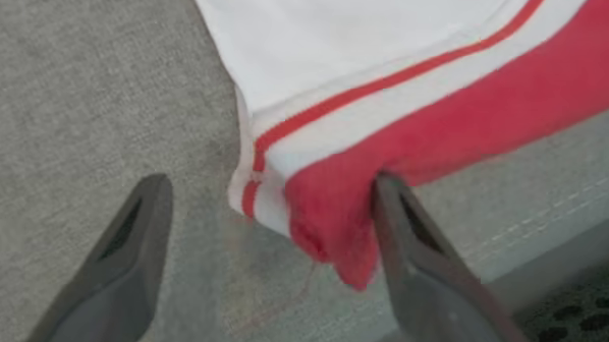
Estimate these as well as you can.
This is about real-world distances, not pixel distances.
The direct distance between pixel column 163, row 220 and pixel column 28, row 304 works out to 7.6 cm.
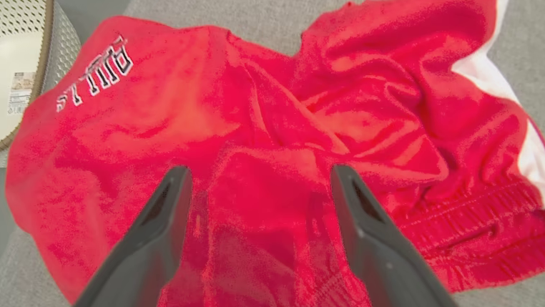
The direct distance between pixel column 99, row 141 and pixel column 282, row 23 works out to 12.9 cm.
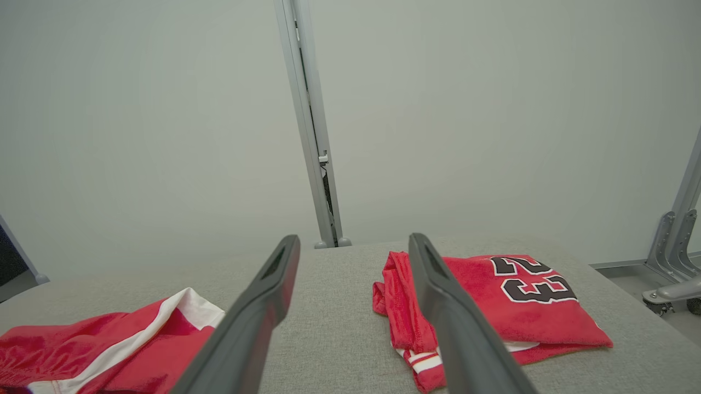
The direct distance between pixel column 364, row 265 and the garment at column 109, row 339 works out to 31.1 cm.
